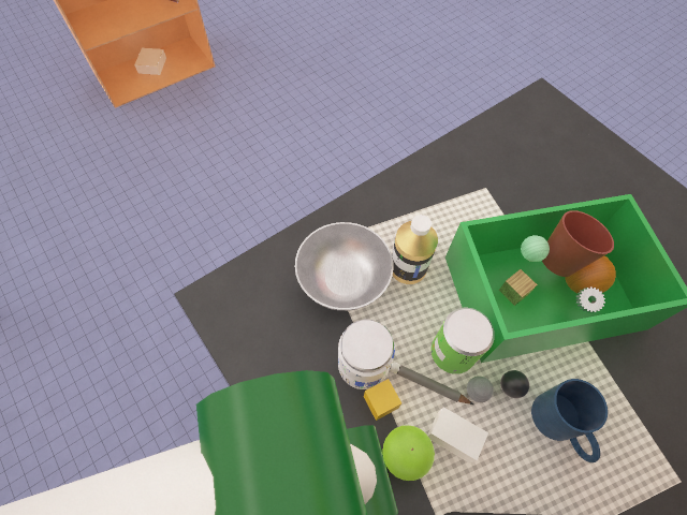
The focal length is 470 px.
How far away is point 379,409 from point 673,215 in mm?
700

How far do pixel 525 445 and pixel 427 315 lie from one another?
245 mm

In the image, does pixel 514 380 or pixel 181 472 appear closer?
pixel 181 472

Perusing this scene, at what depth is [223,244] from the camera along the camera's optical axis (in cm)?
185.1

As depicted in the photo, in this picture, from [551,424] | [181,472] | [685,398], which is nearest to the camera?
[181,472]

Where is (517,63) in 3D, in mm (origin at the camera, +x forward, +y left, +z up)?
(2373, -887, 985)

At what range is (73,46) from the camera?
2.386 m

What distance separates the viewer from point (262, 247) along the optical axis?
86.1 centimetres

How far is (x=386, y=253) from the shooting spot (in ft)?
2.621

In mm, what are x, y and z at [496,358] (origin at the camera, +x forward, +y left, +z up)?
(760, -249, -165)

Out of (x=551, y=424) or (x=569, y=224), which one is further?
(x=569, y=224)

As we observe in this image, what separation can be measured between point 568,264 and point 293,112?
5.646ft

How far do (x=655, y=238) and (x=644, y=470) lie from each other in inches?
13.89

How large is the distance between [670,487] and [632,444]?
0.070 metres

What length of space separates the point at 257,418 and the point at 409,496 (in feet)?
1.738

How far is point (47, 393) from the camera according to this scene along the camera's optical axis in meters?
1.570

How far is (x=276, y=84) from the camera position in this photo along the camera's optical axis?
89.73 inches

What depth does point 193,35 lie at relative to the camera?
2.368m

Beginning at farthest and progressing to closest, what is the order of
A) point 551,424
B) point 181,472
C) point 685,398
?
point 685,398 → point 551,424 → point 181,472

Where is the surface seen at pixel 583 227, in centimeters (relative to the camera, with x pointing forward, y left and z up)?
(76.2, -39.2, 4.8)

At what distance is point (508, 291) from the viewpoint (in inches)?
31.53

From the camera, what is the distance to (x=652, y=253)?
2.451 feet
